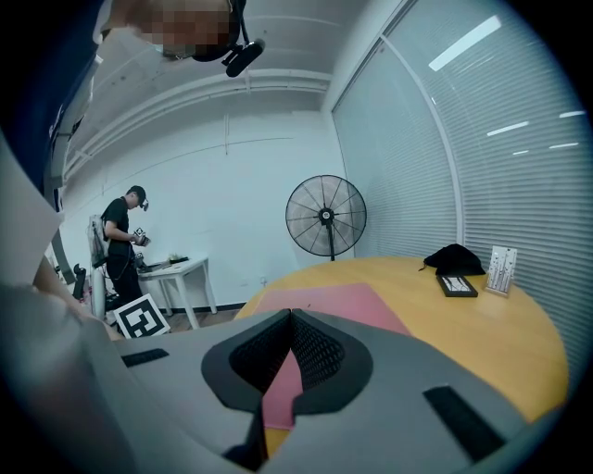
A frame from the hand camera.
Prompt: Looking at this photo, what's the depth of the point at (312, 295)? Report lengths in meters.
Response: approximately 0.47 meters

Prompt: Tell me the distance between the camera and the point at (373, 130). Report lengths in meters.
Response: approximately 0.87 meters

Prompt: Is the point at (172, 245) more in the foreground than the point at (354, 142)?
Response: no

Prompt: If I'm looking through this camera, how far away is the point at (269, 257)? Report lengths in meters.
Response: approximately 1.63 meters

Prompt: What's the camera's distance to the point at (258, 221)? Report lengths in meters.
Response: approximately 1.57 meters

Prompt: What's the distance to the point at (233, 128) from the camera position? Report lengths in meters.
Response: approximately 1.41 meters

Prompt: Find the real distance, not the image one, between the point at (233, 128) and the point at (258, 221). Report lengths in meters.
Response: approximately 1.28 meters

